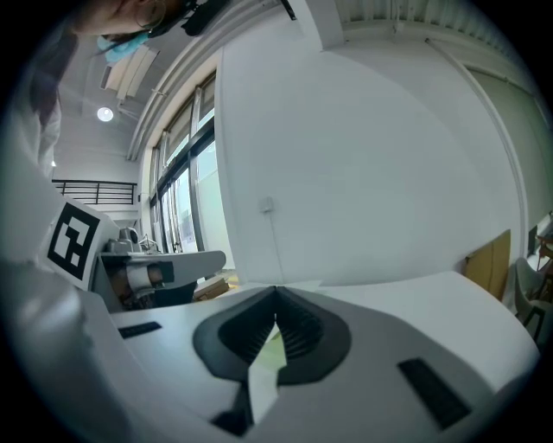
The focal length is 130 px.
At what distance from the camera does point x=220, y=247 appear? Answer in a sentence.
Point x=220, y=247 has a depth from the camera of 1.51 meters.
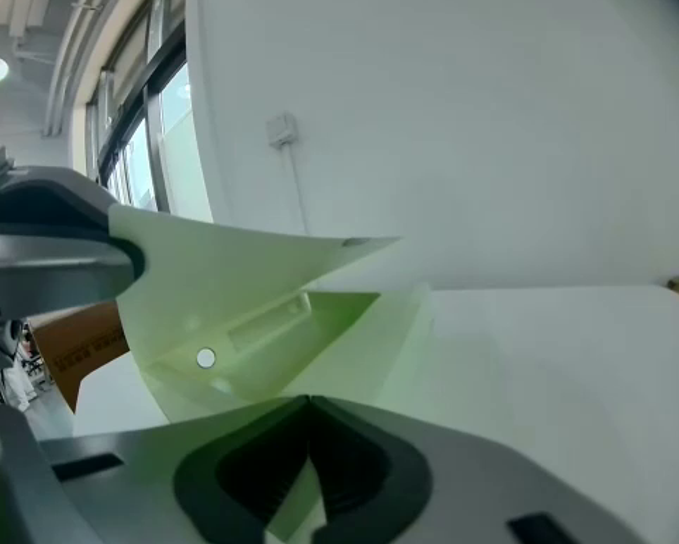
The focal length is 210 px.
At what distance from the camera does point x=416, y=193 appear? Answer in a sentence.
Point x=416, y=193 has a depth from the camera of 0.49 meters.
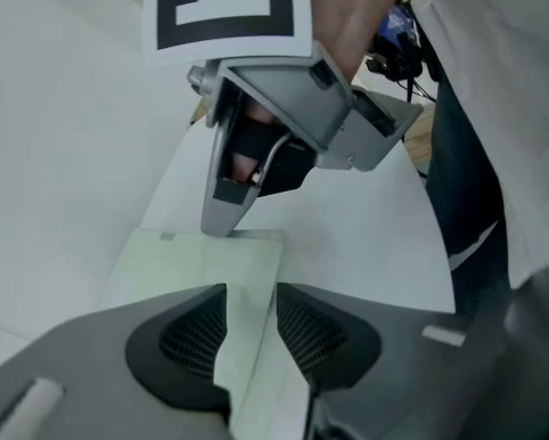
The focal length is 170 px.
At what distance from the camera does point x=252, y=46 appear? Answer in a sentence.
Point x=252, y=46 has a depth from the camera of 0.05 meters.
